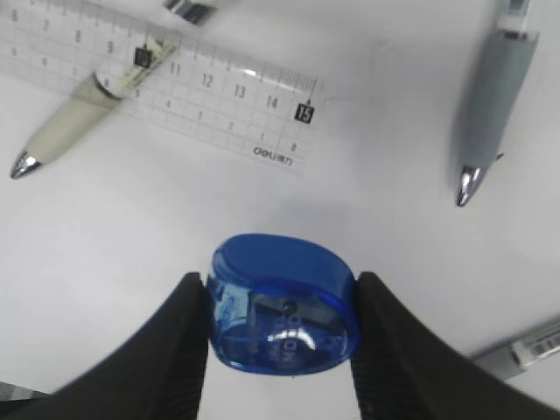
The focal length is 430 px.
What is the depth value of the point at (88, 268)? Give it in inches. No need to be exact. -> Around 7 inches.
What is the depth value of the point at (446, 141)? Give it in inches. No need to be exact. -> Around 6 inches.
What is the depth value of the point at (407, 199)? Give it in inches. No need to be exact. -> Around 6 inches.
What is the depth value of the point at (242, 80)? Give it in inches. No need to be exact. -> Around 6 inches.
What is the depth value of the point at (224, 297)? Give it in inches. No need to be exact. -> Around 4 inches.
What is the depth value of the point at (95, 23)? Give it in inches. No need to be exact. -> Around 5 inches.
